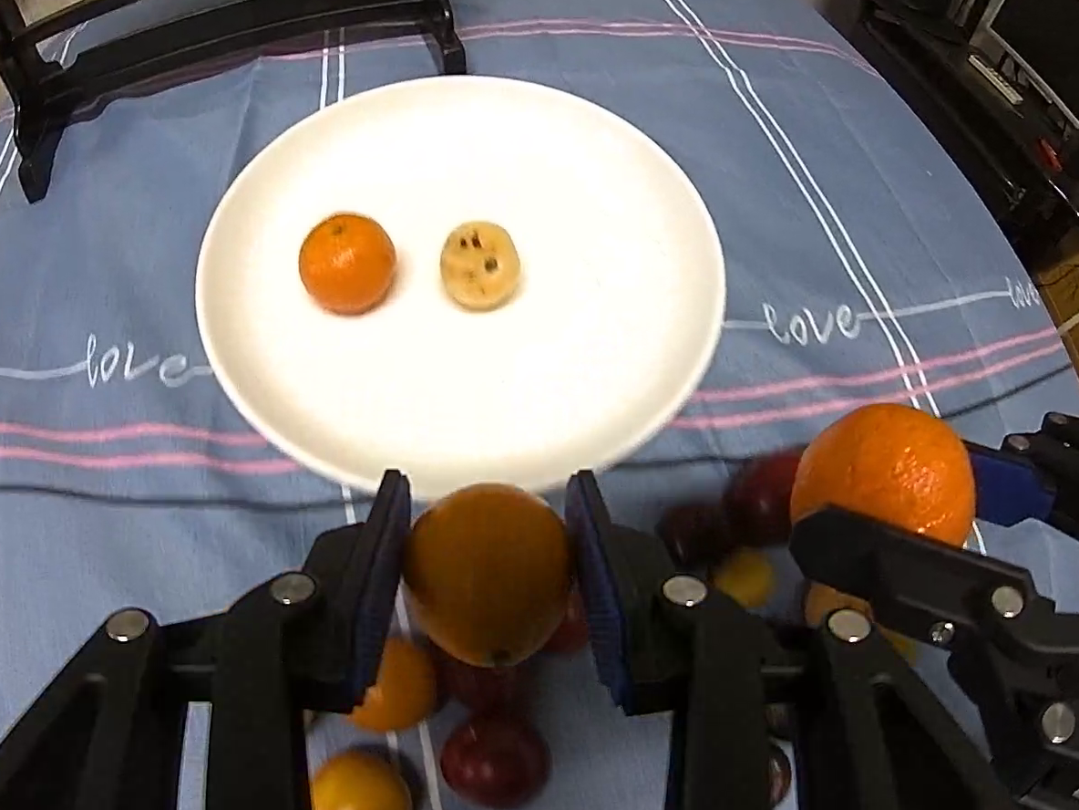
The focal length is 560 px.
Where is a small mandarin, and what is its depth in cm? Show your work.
Position in the image: (346, 261)
Endpoints: (347, 212), (347, 316)
Span in the image = 316 - 212 = 104 px
Actual span ≈ 4.7 cm
Depth = focal length × actual span / span in the image = 560 × 4.7 / 104 = 25.3 cm
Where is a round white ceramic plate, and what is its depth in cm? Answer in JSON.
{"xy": [577, 401], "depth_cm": 24.3}
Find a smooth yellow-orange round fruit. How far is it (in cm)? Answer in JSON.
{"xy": [489, 570], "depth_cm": 9.5}
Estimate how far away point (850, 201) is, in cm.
31.9
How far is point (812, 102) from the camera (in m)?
0.368
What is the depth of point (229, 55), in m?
0.383
